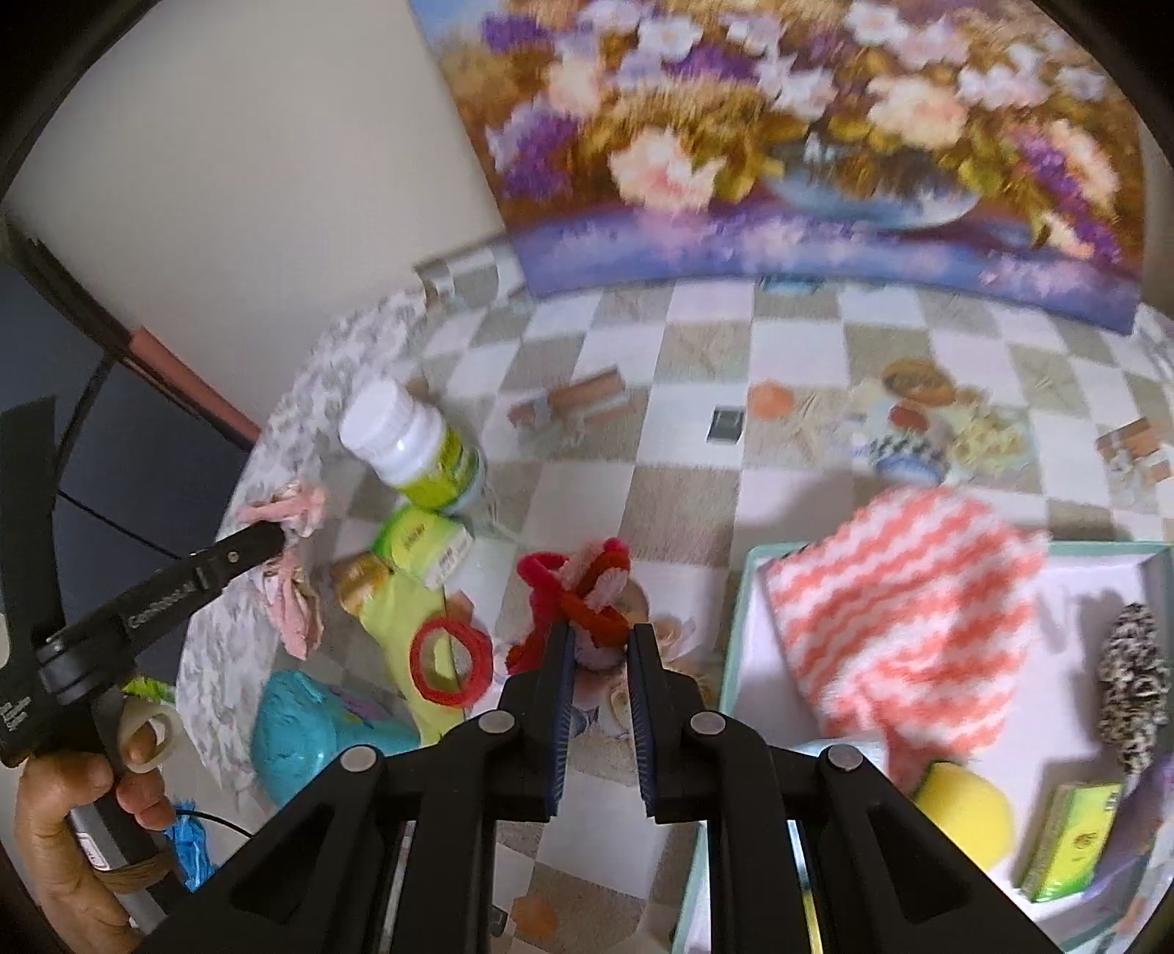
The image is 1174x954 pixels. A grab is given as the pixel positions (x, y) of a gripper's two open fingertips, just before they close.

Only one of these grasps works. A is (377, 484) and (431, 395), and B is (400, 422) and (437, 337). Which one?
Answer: A

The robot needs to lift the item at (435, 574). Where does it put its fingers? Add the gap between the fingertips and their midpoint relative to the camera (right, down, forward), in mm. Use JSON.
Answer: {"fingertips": [[352, 469], [451, 415]], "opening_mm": 87, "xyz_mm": [-125, -46, 264]}

